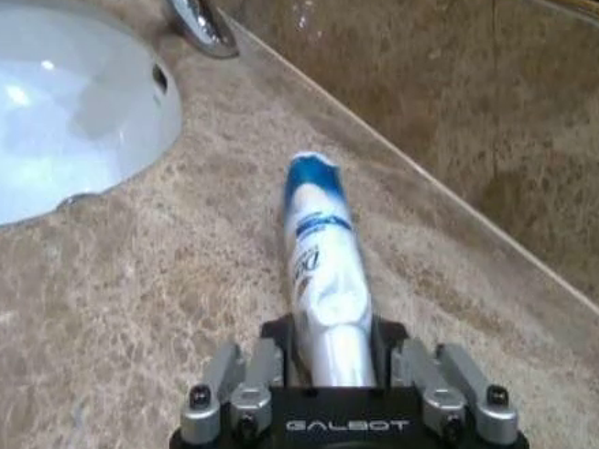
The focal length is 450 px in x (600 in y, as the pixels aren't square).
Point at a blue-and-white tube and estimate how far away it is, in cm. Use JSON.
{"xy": [322, 266], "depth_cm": 21.2}
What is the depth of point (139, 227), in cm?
27.0
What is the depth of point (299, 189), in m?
0.257
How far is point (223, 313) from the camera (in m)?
0.232
